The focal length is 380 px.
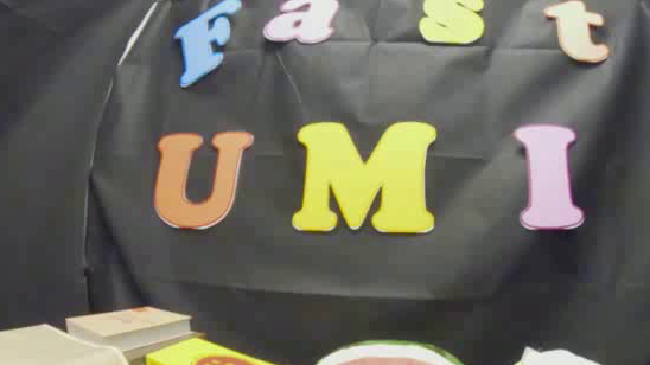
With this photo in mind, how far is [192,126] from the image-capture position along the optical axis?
112.7cm

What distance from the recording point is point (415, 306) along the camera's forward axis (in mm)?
828

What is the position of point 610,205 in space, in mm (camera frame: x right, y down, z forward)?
(699, 53, 756)

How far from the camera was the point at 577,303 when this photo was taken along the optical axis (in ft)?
2.393

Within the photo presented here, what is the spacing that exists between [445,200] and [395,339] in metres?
0.402

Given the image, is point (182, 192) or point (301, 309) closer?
point (301, 309)

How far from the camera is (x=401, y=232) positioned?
88.4cm

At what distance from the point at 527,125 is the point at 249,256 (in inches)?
31.95

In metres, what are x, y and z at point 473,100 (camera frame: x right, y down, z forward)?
(0.371, -0.254, 0.924)

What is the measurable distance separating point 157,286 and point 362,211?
2.218 ft

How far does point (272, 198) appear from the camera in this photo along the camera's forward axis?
99.7 cm

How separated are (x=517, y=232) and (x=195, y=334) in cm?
83.9

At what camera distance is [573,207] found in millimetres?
776

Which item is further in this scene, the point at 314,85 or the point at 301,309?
the point at 314,85

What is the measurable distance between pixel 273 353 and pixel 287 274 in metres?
0.241

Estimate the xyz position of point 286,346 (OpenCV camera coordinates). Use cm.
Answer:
(-12.8, 45.6, 88.6)

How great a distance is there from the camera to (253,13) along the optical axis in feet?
3.910

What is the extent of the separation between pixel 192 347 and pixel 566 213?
921mm

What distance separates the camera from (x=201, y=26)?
1.229 m

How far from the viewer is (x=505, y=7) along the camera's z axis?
3.197 feet
